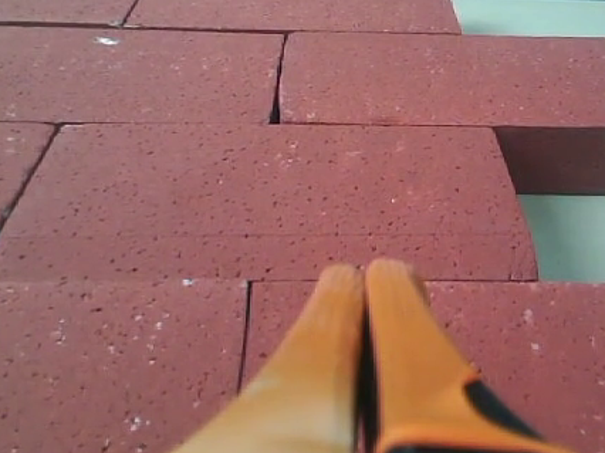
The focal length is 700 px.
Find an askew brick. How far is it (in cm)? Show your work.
Pixel: (144, 200)
Endpoints: (20, 202), (517, 202)
Apparent span = 517 − 20 = 497 px
Physical span ≈ 23.6 cm
Depth = focal length × physical span / apparent span = 700 × 23.6 / 497 = 33.2 cm
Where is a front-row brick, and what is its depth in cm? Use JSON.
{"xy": [58, 386], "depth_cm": 24.9}
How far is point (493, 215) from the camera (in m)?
0.336
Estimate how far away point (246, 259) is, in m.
0.306
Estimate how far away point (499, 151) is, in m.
0.380
